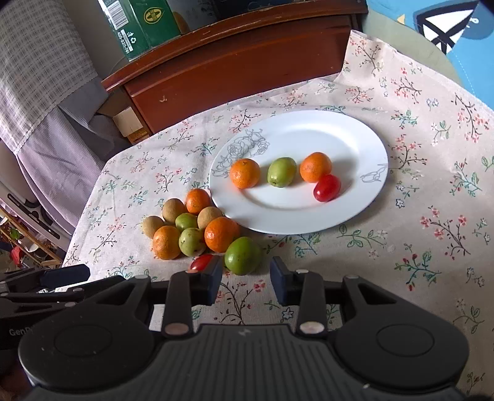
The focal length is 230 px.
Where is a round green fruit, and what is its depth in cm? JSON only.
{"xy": [242, 255], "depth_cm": 18.1}
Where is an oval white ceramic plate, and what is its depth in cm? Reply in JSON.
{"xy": [355, 191], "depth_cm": 19.8}
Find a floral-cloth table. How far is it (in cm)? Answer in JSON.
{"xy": [432, 246], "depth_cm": 14.5}
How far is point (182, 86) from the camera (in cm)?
36.8
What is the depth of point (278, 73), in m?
0.358
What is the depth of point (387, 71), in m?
0.250
